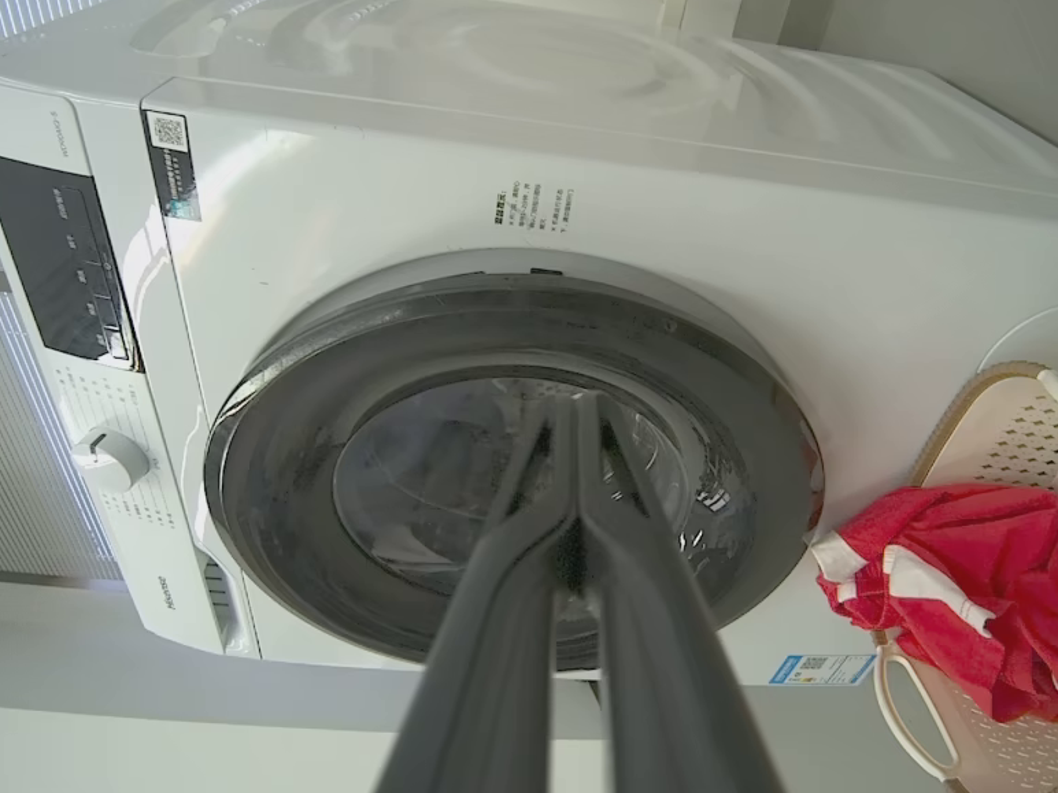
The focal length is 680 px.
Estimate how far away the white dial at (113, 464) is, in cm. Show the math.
Physical span: about 5.6 cm
Edges: (87, 434), (131, 486)
Apparent span = sqrt((131 - 87)^2 + (486 - 434)^2) = 68 px
Depth = focal length * physical span / apparent span = 680 * 5.6 / 68 = 56.0 cm
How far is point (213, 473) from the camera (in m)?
0.458
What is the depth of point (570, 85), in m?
0.513
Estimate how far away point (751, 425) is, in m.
0.454
